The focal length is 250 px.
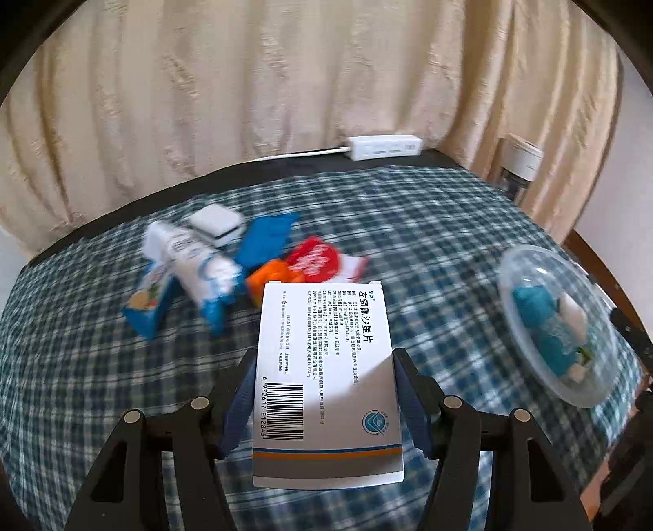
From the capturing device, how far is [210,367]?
0.189 m

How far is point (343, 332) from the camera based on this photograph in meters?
0.115

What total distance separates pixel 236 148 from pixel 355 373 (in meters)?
0.460

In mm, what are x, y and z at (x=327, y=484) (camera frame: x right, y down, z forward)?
(0, 79, 78)

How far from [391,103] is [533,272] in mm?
425

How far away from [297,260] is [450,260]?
18.0cm

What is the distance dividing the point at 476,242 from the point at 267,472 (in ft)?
1.146

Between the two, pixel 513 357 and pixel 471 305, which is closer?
pixel 513 357

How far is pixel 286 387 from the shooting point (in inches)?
3.93

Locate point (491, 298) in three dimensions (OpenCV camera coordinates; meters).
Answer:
(0.184, 0.013, 0.241)

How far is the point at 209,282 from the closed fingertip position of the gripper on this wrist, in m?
0.123

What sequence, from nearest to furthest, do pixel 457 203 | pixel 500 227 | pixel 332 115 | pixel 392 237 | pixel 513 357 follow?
1. pixel 513 357
2. pixel 392 237
3. pixel 500 227
4. pixel 457 203
5. pixel 332 115

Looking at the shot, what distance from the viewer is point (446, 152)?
0.534 m

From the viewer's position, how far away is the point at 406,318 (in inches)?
8.87

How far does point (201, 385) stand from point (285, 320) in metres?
0.122

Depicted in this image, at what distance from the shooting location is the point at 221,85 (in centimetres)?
28.7

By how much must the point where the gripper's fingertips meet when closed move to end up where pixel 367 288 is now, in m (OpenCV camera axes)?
(0.021, -0.034, 0.000)

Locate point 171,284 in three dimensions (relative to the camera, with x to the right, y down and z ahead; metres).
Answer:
(-0.164, -0.003, 0.227)

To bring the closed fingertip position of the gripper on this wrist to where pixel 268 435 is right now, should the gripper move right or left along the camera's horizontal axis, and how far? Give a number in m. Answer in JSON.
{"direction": "left", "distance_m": 0.024}

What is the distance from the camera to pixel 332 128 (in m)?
0.436

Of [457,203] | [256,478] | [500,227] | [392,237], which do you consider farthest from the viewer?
[457,203]

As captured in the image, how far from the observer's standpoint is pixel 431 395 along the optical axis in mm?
80

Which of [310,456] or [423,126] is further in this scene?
[423,126]

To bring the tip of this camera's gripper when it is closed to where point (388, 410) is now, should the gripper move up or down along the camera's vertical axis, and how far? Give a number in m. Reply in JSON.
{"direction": "down", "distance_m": 0.018}

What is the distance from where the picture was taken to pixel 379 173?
41.9 centimetres

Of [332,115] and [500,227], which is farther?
[332,115]

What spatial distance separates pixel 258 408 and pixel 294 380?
20mm
